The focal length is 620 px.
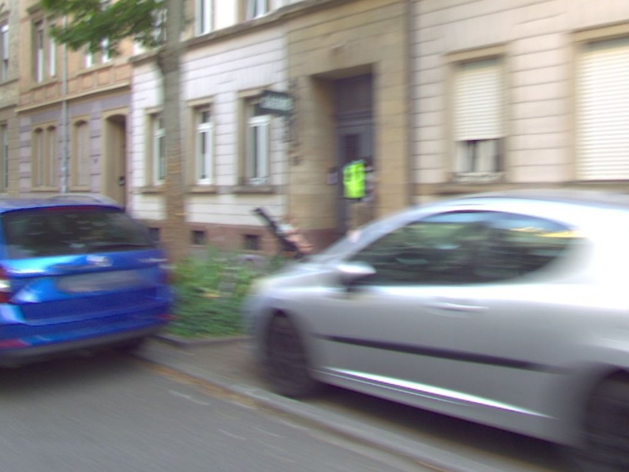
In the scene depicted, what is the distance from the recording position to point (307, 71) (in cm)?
1141

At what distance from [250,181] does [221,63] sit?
2.63 metres

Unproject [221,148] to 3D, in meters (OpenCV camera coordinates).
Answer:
(-1.95, -1.85, 13.62)

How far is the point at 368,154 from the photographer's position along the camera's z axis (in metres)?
11.3

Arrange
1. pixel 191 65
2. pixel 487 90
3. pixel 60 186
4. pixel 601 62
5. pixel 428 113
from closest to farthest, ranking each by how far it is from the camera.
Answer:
pixel 601 62, pixel 487 90, pixel 428 113, pixel 191 65, pixel 60 186

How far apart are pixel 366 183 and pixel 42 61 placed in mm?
15364

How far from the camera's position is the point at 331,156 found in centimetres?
1193

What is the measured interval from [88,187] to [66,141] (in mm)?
2046

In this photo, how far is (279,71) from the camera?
12240mm

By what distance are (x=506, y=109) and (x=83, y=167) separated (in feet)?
48.6

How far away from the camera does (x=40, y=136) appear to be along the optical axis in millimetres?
22081

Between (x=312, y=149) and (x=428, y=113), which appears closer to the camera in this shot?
(x=428, y=113)

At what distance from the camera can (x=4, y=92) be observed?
24075 millimetres

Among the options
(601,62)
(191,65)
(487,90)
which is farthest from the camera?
(191,65)

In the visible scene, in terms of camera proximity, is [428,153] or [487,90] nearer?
[487,90]

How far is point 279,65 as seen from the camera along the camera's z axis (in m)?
12.3

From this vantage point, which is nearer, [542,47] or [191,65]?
[542,47]

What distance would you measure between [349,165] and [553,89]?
480cm

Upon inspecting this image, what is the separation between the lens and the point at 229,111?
1356 cm

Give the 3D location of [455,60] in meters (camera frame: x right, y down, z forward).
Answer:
(2.14, -2.58, 9.08)

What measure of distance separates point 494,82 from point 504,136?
81 cm

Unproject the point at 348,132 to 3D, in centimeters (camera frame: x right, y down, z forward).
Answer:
(67, -191, 1168)

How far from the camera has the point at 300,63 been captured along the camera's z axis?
1150 centimetres
